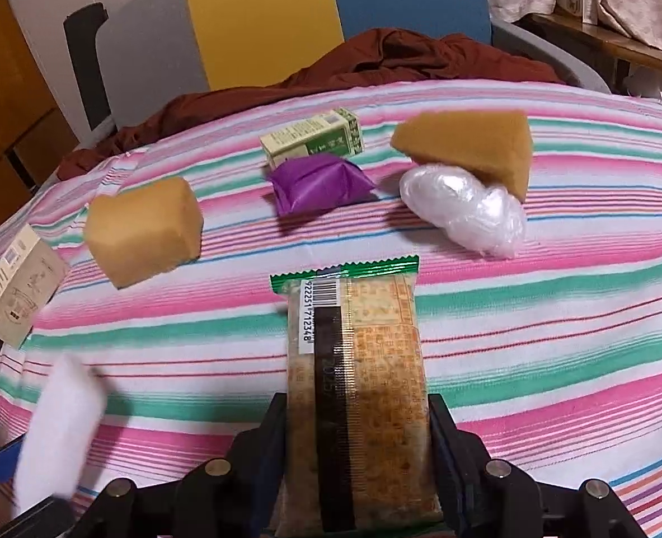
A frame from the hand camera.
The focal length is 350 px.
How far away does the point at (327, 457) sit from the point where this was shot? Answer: 0.089 m
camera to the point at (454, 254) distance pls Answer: 0.167 m
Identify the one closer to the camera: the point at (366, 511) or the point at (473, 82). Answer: The point at (366, 511)
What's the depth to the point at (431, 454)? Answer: 0.087 m
